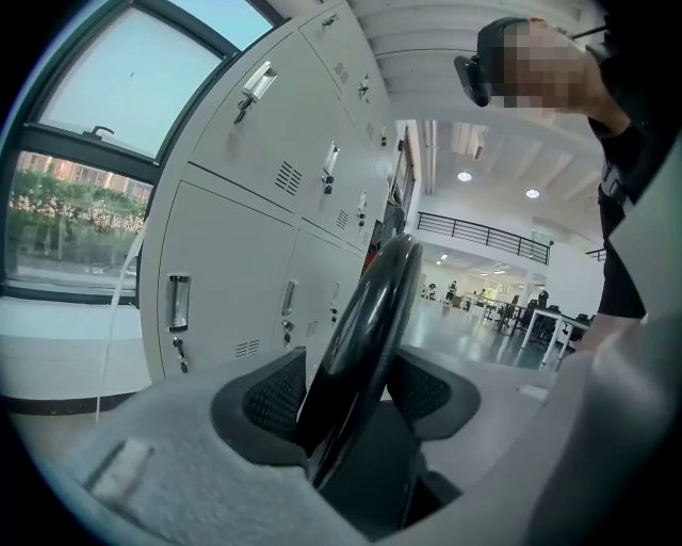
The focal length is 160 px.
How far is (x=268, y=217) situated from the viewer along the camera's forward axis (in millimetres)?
324

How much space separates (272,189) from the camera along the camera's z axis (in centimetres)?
31.0

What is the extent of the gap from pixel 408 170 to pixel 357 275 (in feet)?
19.454

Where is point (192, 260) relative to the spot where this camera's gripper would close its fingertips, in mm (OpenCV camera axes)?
(-257, -66, 100)

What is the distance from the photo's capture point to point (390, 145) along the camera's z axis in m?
0.831

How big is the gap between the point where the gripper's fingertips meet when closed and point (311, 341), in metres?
0.602

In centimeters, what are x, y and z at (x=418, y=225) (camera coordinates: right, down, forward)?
(328.9, -187.0, 653.4)

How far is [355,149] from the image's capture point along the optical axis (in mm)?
534

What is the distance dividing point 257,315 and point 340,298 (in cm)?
45.9

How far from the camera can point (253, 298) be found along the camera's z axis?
1.121ft

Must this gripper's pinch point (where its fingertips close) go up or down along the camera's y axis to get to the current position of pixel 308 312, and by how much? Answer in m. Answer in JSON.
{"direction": "down", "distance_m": 0.108}

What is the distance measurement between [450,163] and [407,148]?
1895 millimetres

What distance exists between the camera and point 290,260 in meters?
0.421

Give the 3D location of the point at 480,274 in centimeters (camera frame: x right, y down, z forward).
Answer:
(591.9, 27.1, 572.2)

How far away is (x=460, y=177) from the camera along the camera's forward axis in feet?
16.312

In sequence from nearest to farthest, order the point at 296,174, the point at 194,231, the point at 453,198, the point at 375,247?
1. the point at 194,231
2. the point at 296,174
3. the point at 375,247
4. the point at 453,198

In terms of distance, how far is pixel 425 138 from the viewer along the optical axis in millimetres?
3764

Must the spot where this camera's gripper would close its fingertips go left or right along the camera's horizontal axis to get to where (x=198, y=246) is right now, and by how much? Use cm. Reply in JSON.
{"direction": "left", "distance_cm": 24.8}

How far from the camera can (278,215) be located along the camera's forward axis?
0.348m

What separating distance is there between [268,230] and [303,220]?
0.115m

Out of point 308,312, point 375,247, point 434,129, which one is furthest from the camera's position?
point 434,129

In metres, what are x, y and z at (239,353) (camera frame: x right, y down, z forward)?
(-0.256, 0.211, 0.332)

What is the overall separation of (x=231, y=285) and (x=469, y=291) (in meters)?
8.147

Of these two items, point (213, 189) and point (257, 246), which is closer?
point (213, 189)

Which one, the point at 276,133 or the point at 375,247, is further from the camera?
the point at 375,247

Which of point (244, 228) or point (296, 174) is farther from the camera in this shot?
point (296, 174)

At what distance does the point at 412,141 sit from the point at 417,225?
3.511 m
